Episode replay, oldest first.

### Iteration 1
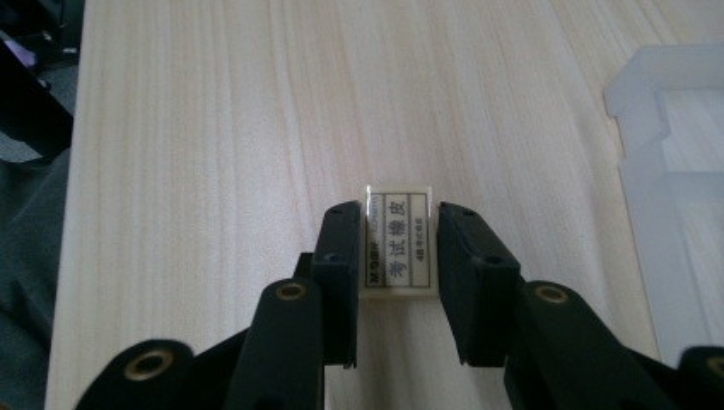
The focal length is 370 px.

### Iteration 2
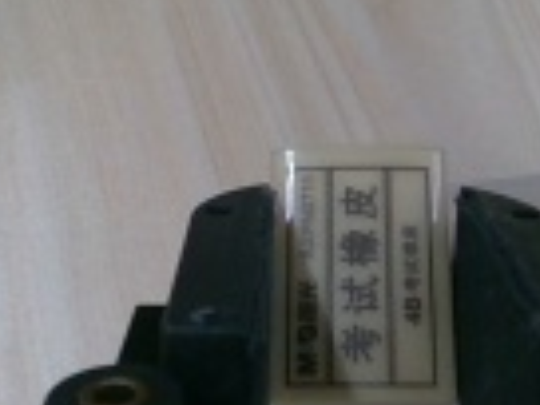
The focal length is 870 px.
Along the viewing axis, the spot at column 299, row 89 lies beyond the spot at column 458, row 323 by 11cm.
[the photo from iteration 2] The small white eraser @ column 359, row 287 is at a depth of 10cm.
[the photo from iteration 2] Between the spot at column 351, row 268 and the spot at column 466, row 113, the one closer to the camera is the spot at column 351, row 268.
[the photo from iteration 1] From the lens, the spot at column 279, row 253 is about 12cm away.
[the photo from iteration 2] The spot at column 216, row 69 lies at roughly 21cm from the camera.
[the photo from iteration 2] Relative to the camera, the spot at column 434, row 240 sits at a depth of 10cm.
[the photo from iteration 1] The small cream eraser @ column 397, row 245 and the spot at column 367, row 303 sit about 3cm from each other.
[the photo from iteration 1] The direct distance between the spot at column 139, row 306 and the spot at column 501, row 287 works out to 11cm.
